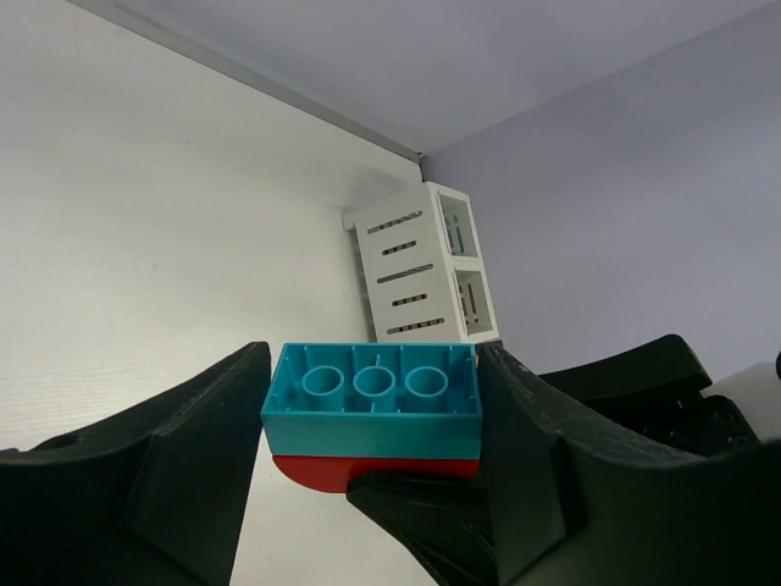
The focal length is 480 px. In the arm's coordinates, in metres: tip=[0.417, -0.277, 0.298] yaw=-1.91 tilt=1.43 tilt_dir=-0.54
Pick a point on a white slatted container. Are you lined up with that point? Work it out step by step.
White slatted container: pixel (424, 274)
Spot straight below the gripper: (365, 355)
Error right in the image ≈ 0.294 m
Error up in the image ≈ 0.210 m
Image right, in the arm's axes = (cos(yaw), sin(yaw)) = (cos(-1.91), sin(-1.91)) = (-0.333, -0.943)
Image up, in the arm's axes = (-sin(yaw), cos(yaw)) = (0.943, -0.333)
Move = error right * image right + error up * image up = 0.294 * (-0.333, -0.943) + 0.210 * (0.943, -0.333) = (0.100, -0.347) m
Goal = tip + move = (0.417, -0.277) + (0.100, -0.347) = (0.517, -0.624) m
Length of the move = sqrt(0.100^2 + (-0.347)^2) = 0.361 m
Lined up (within 0.02 m)? 0.361 >= 0.02, so no
